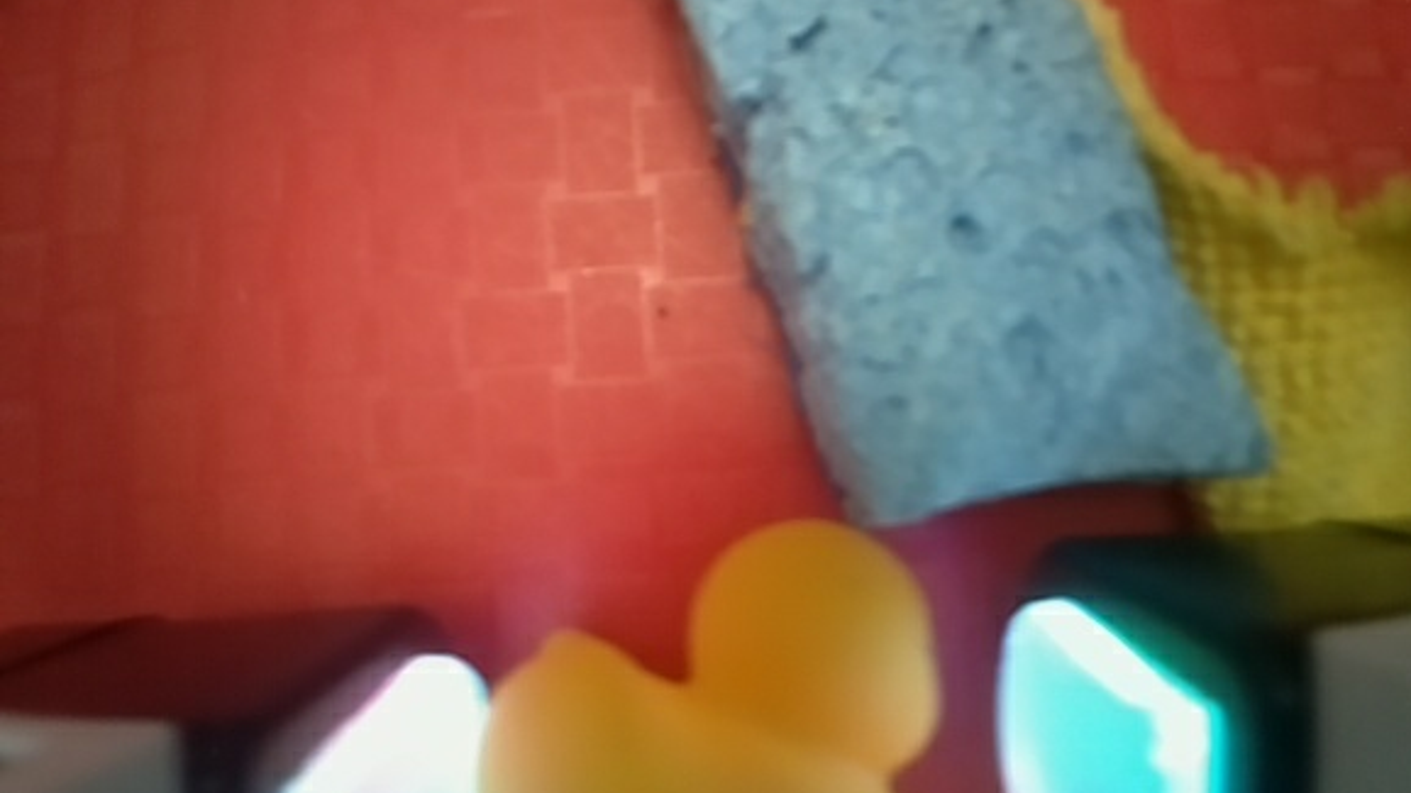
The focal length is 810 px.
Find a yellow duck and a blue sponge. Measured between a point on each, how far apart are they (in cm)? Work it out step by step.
Yellow duck: at (638, 786), depth ≈ 4.6 cm
Blue sponge: at (1002, 335), depth ≈ 5.1 cm
Offset in the image plane ≈ 3.5 cm
Depth offset = 5.1 − 4.6 = 0.5 cm
Total distance = √(offset in the image plane² + depth offset²) = √(3.5² + 0.5²) = 3.5 cm
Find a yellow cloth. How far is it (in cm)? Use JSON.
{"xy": [1392, 320], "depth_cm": 5.8}
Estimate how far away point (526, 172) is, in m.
0.074
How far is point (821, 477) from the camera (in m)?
0.072
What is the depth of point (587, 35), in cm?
7.5
